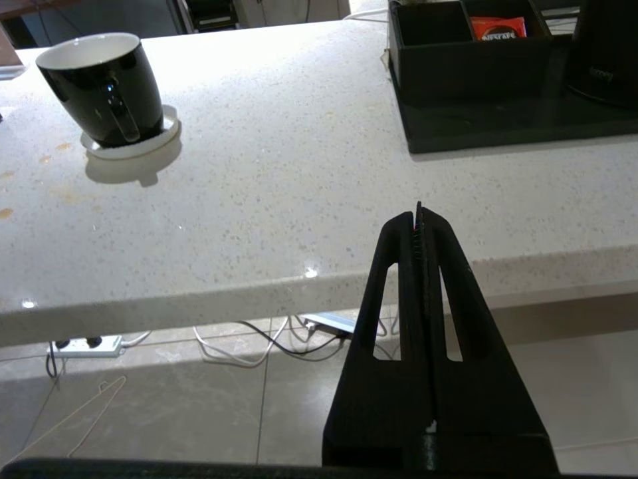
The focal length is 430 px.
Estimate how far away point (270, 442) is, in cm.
106.6
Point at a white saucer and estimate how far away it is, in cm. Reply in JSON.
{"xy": [135, 150], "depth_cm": 40.1}
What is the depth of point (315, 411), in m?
1.113
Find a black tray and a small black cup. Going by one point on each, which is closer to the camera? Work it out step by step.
Black tray: at (560, 115), depth ≈ 39.7 cm
Small black cup: at (94, 67), depth ≈ 35.8 cm
Comparison: 35.8 < 39.7
Answer: small black cup
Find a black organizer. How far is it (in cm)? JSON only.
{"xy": [483, 95], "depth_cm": 43.5}
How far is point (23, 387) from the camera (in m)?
1.247
